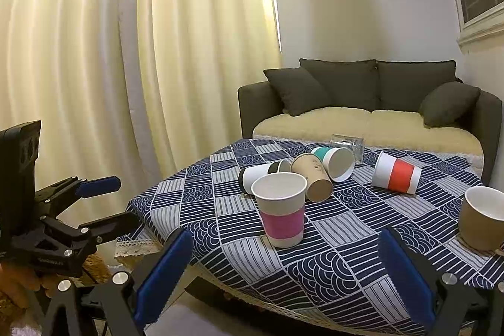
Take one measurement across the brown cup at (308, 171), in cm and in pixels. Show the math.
Real size ≈ 10.2 cm
Edge pixels: (299, 155), (325, 199)
Apparent size = √((325 − 299)² + (199 − 155)²) = 51 px
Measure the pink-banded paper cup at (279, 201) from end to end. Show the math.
Real size ≈ 10.7 cm
Edge pixels: (279, 172), (279, 247)
Apparent size = 247 − 172 = 75 px
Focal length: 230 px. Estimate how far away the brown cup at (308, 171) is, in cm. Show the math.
Depth = focal length × real size ÷ apparent size = 230 × 10.2 ÷ 51 = 46.0 cm
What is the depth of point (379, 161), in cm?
41.2
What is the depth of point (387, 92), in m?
1.28
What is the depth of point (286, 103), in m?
1.26
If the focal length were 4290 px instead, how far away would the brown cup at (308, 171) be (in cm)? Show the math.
Depth = focal length × real size ÷ apparent size = 4290 × 10.2 ÷ 51 = 858.0 cm
